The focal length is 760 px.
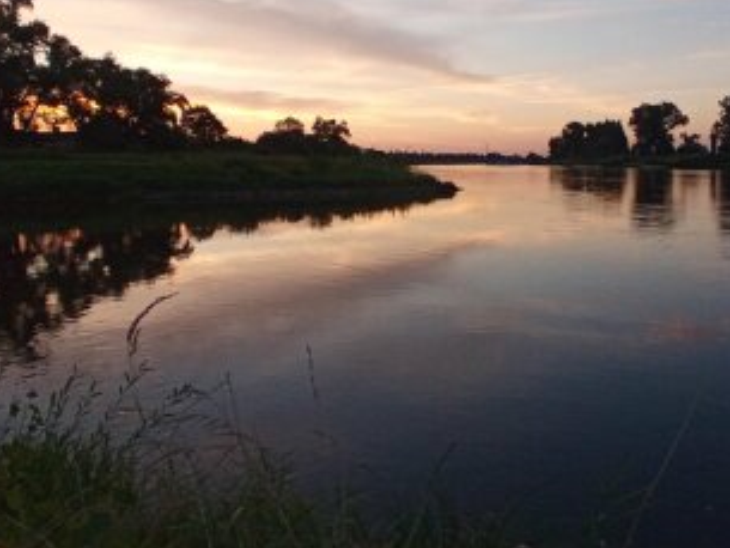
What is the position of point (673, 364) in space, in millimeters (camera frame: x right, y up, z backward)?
(5650, -1667, -13360)

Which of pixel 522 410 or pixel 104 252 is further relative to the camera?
pixel 104 252

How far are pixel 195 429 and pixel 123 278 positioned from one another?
14.2 metres

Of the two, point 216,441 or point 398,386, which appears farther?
point 398,386

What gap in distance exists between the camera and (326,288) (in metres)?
22.2

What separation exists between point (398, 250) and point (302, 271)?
21.9 ft

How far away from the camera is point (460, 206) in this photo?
58.0 metres

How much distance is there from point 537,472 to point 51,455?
529 centimetres

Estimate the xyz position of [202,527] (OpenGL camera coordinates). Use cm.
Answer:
(-104, -166, -529)

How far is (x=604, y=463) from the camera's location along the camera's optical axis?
9364 mm

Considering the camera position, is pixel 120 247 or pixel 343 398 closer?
pixel 343 398

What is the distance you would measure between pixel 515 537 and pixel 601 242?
26691mm

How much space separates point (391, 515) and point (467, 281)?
1554cm

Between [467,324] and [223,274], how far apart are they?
34.4ft

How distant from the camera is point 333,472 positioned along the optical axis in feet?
30.9

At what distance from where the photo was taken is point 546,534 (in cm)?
718

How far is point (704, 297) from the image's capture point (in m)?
19.1

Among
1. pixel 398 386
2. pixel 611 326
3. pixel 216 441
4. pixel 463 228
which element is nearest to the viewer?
pixel 216 441

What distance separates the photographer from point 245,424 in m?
11.2

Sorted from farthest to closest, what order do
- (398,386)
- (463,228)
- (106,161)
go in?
(106,161), (463,228), (398,386)

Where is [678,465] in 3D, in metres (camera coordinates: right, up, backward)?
(3.91, -2.38, -9.17)

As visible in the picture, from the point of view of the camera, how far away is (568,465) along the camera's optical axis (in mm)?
9360

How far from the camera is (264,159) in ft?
262
